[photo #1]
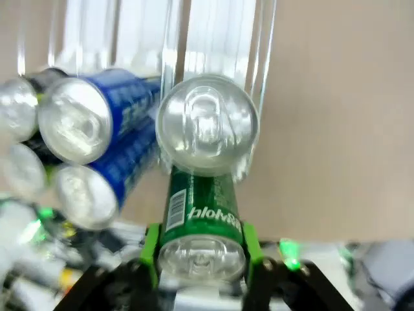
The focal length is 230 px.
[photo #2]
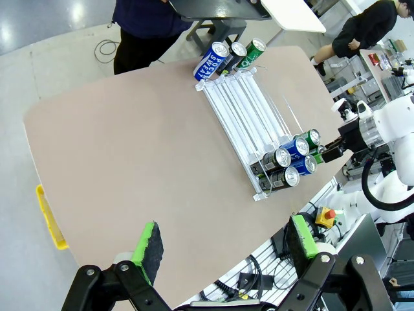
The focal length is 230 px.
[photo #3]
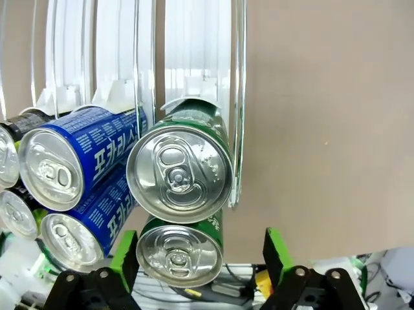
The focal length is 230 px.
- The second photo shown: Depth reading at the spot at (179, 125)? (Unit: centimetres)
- approximately 61 cm
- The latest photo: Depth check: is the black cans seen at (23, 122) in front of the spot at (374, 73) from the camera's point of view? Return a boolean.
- true
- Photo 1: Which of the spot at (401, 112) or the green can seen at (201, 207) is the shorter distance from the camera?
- the green can seen at (201, 207)
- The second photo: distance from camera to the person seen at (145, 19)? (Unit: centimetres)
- approximately 67 cm
